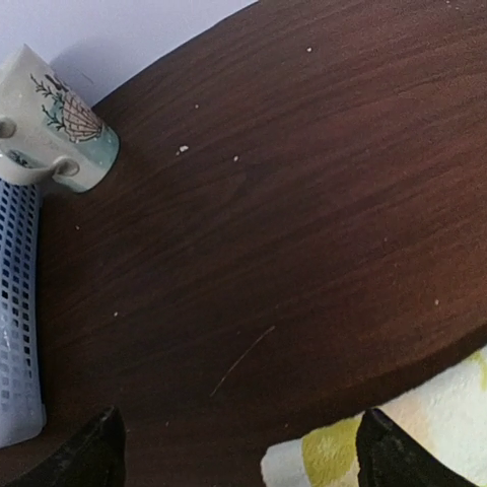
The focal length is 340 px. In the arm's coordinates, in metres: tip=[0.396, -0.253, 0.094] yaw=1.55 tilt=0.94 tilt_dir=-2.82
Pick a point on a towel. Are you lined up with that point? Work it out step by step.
Towel: at (482, 416)
Spot straight below the gripper: (306, 418)
Error right in the picture: about 0.087 m
Error up in the picture: about -0.008 m
Picture right, in the arm's axes = (cos(yaw), sin(yaw)) = (cos(1.55), sin(1.55)) = (0.021, 1.000)
Picture up, in the arm's axes = (-sin(yaw), cos(yaw)) = (-1.000, 0.021)
Move = error right * picture right + error up * picture up = 0.087 * (0.021, 1.000) + (-0.008) * (-1.000, 0.021) = (0.010, 0.087) m
Goal = tip + move = (0.396, -0.253) + (0.010, 0.087) = (0.406, -0.166) m
Distance to move = sqrt(0.010^2 + 0.087^2) = 0.088 m
Lined up (within 0.02 m)? 0.088 >= 0.02, so no
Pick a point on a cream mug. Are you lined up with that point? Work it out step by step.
Cream mug: at (38, 132)
Spot straight below the gripper: (306, 418)
Error right in the picture: about -0.176 m
Error up in the picture: about 0.195 m
Picture right, in the arm's axes = (cos(yaw), sin(yaw)) = (cos(1.55), sin(1.55)) = (0.021, 1.000)
Picture up, in the arm's axes = (-sin(yaw), cos(yaw)) = (-1.000, 0.021)
Move = error right * picture right + error up * picture up = -0.176 * (0.021, 1.000) + 0.195 * (-1.000, 0.021) = (-0.199, -0.172) m
Goal = tip + move = (0.396, -0.253) + (-0.199, -0.172) = (0.197, -0.425) m
Distance to move = sqrt((-0.199)^2 + (-0.172)^2) = 0.263 m
Lined up (within 0.02 m)? 0.263 >= 0.02, so no
